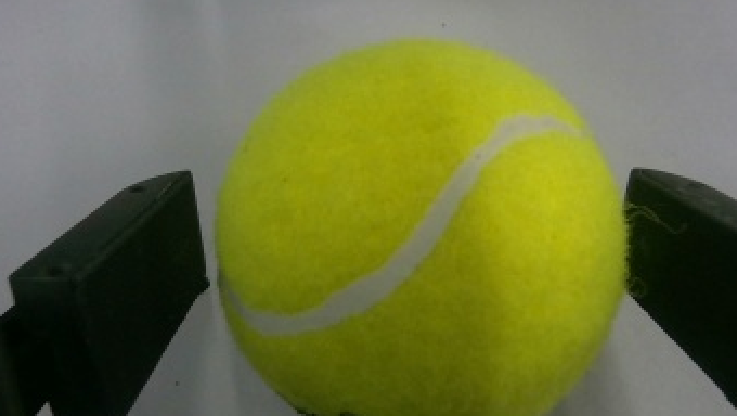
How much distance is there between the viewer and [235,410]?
110 millimetres

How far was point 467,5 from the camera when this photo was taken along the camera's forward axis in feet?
0.435

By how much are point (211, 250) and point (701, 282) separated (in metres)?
0.103

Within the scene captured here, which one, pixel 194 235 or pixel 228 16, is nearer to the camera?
pixel 194 235

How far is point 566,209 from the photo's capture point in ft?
0.197

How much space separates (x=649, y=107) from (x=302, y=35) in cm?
9.7

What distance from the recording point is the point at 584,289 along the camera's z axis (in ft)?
0.199

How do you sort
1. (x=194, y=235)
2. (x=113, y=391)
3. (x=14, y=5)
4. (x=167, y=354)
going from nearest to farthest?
1. (x=113, y=391)
2. (x=194, y=235)
3. (x=167, y=354)
4. (x=14, y=5)

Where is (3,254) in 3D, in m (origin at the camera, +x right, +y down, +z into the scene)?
(-0.092, 0.012, 0.119)

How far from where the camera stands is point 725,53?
0.128 meters

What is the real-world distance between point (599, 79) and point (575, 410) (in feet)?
0.281

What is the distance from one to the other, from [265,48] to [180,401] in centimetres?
9.3

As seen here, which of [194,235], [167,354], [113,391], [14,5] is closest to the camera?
[113,391]

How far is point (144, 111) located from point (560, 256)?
113 mm

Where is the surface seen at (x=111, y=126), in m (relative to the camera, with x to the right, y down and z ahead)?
(-0.069, -0.022, 0.126)

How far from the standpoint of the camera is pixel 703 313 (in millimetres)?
74

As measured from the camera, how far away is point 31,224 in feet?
0.397

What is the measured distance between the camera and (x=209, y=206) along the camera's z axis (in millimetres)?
121

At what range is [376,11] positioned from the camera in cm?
13.2

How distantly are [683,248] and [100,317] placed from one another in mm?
90

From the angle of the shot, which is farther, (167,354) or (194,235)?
(167,354)

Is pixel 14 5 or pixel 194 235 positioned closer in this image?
pixel 194 235

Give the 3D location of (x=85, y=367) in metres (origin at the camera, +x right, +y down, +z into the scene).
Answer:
(-0.037, 0.021, 0.063)
